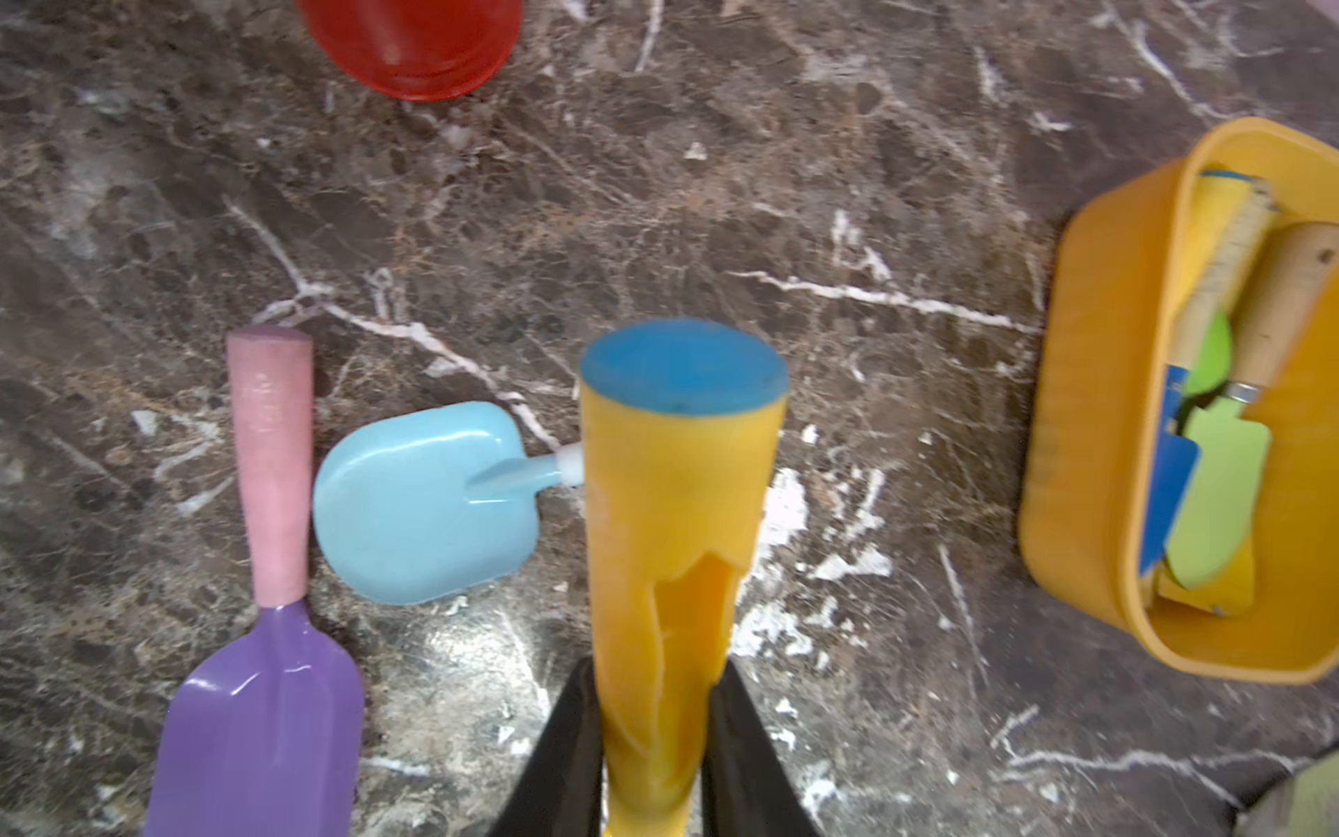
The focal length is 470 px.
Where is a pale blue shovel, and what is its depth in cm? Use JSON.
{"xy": [425, 515], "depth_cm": 20.1}
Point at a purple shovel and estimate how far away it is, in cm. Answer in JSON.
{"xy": [262, 734], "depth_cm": 18.7}
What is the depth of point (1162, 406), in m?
0.242
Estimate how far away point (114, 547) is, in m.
0.189
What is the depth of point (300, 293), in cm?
20.0
